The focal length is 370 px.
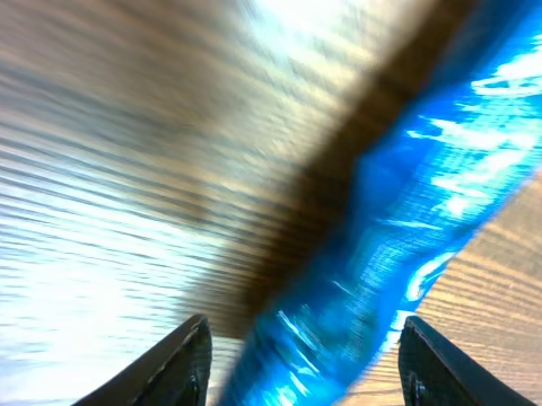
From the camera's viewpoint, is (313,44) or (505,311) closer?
(313,44)

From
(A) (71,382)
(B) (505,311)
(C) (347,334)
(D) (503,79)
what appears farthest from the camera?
(B) (505,311)

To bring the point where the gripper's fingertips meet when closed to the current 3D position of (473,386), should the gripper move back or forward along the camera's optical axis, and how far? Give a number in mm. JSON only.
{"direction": "back", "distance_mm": 38}

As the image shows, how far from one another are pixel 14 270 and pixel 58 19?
2.85 inches

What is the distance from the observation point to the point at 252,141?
11.3 cm

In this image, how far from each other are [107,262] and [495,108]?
0.400 ft

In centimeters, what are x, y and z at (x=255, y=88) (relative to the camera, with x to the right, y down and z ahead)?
(-0.4, -3.3, 10.7)

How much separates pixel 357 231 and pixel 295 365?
0.150ft

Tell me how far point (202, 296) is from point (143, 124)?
0.062 metres

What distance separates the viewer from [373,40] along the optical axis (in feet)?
0.352

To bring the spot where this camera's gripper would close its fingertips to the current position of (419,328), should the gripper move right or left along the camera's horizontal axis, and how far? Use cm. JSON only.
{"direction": "right", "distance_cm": 2.5}

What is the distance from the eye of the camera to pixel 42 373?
13.2 cm

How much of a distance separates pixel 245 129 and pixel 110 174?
0.134ft

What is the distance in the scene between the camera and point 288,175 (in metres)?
0.120

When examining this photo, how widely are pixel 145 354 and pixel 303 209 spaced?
0.069m

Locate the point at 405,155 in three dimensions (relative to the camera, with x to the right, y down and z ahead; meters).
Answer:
(0.038, -0.013, 0.098)

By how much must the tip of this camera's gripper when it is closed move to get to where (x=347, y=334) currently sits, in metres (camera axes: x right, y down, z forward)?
(0.015, 0.005, 0.015)

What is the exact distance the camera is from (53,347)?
12.9cm

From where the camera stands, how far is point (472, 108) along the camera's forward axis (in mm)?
91

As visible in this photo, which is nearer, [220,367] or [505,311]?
[220,367]

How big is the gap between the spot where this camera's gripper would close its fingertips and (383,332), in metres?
0.031

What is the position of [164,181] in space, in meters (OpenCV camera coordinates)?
(-0.031, -0.007, 0.113)

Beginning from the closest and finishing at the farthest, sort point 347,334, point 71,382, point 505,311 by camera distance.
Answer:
1. point 347,334
2. point 71,382
3. point 505,311

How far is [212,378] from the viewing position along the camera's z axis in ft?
0.491

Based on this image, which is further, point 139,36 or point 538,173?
point 538,173

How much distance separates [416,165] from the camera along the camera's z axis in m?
0.098

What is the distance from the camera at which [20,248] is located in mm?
112
